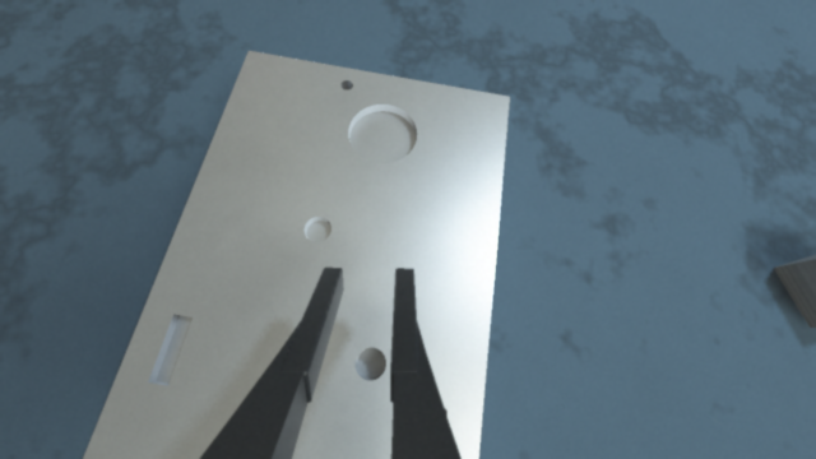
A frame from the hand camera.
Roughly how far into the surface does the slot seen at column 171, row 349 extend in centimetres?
0.4

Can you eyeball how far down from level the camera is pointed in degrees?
71

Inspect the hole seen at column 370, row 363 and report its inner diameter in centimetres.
1.2

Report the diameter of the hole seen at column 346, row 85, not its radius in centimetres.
0.6

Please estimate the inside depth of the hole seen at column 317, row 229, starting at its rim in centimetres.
0.5

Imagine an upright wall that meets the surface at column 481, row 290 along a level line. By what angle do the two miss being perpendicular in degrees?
0

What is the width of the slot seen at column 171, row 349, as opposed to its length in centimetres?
0.8

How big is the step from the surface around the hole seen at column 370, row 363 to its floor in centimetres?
1.4

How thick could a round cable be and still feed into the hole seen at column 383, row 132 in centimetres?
3.3

